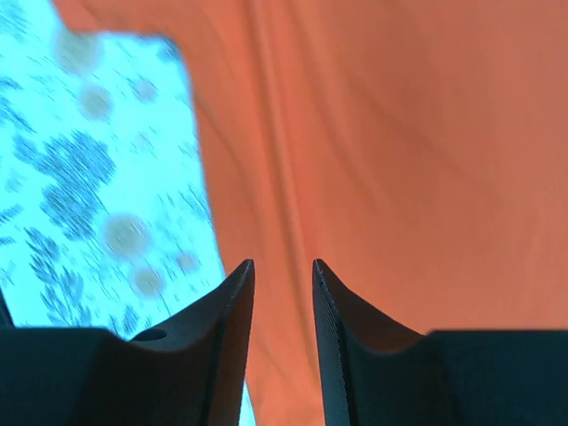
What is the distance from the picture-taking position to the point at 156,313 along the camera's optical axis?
1.000ft

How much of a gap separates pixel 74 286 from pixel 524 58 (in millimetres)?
414

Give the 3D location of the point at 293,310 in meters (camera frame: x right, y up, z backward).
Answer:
(0.008, -0.083, -0.312)

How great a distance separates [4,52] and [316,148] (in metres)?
0.244

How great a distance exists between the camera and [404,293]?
1.039 feet

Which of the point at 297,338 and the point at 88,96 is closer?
the point at 88,96

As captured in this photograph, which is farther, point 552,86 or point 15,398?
point 552,86

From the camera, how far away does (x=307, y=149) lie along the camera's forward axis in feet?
0.967

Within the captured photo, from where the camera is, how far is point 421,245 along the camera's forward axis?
1.023ft

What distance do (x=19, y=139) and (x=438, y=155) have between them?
333mm

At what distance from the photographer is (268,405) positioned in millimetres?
322

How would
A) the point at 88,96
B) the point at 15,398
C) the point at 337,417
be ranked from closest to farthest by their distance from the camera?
the point at 15,398, the point at 337,417, the point at 88,96

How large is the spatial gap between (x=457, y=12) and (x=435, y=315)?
25.2cm

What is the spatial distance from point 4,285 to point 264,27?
0.293m

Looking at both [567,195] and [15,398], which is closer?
[15,398]

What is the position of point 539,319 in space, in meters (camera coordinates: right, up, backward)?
(0.235, -0.098, -0.328)

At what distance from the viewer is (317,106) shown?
29.1cm

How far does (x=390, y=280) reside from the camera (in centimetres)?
31.4

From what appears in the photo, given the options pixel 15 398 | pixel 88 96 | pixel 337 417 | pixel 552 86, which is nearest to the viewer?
pixel 15 398

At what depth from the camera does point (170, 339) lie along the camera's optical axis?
7.0 centimetres

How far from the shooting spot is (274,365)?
31.8cm

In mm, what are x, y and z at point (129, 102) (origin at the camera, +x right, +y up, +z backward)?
(-119, 85, -282)

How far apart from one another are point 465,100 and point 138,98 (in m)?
0.261
